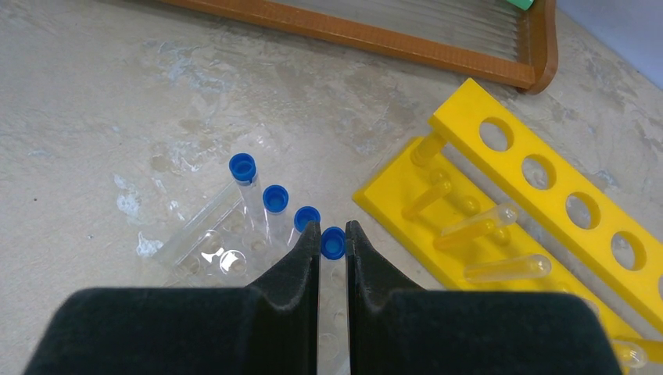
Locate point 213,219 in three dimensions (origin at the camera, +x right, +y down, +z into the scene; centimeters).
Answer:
(-8.9, 2.0, 24.3)

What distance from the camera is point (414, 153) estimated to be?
10.25 inches

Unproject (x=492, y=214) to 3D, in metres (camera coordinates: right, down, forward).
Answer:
(0.087, 0.013, 0.188)

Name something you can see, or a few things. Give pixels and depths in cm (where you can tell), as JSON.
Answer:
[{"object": "blue-capped clear tube", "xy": [333, 243]}, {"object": "yellow six-hole rack", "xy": [539, 205], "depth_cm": 18.3}, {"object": "clear tube tray", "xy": [205, 248]}]

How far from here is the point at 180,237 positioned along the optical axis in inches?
9.29

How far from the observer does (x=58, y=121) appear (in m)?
0.25

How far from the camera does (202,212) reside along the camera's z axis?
0.24 m

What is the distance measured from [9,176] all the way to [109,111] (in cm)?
7.7

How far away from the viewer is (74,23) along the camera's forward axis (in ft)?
0.89

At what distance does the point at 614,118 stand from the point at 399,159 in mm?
242

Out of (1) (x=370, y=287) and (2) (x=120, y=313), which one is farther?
(1) (x=370, y=287)

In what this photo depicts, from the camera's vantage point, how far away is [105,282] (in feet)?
0.72

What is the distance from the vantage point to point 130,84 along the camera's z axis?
0.26 m

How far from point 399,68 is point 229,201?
0.19m

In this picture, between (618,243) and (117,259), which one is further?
(117,259)

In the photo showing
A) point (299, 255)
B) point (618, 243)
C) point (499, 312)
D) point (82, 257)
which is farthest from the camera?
point (82, 257)

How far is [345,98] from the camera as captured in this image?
290 millimetres

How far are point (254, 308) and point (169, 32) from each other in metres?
0.32
